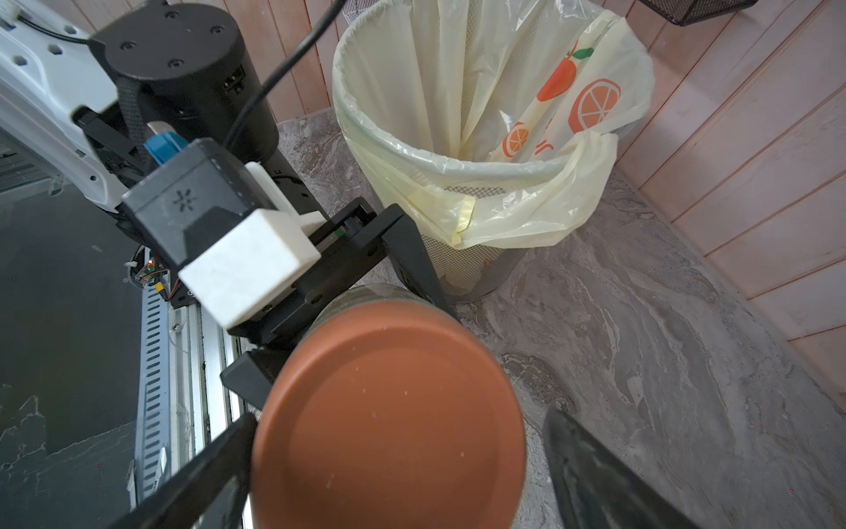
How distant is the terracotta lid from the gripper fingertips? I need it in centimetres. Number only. 2.0
